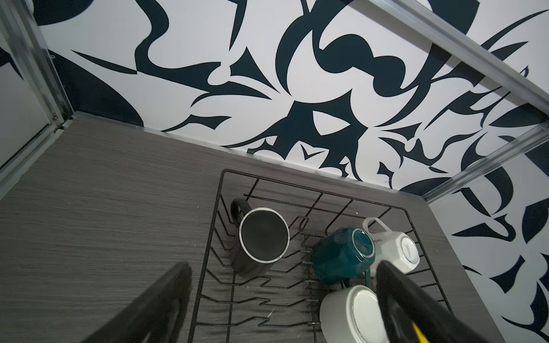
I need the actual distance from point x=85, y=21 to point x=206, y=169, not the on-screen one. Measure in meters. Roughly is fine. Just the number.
0.31
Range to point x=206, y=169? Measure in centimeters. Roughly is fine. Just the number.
46
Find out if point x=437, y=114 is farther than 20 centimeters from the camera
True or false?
true
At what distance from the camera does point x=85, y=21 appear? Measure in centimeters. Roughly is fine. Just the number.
33
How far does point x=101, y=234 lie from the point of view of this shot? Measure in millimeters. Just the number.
313
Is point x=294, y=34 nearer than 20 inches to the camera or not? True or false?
true
